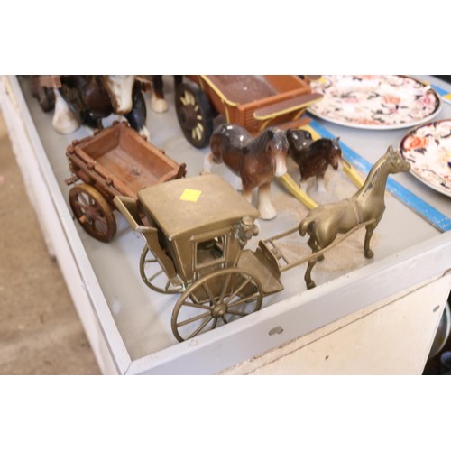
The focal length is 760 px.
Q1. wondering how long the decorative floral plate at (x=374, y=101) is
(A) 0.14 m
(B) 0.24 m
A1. B

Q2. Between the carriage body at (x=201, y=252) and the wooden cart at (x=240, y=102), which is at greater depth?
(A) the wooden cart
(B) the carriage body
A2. A

